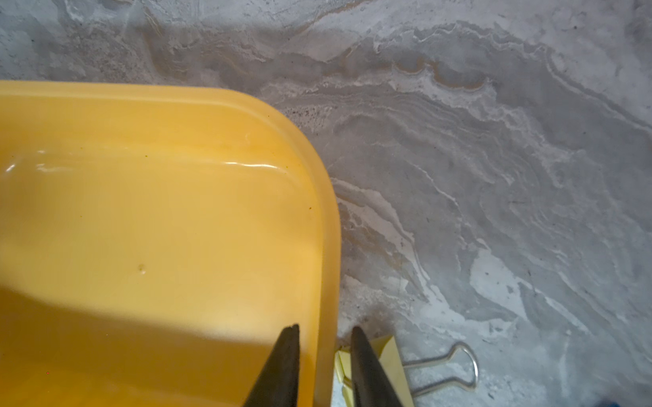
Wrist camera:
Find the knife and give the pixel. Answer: No knife in view
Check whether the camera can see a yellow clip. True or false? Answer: True
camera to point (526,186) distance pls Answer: 142mm
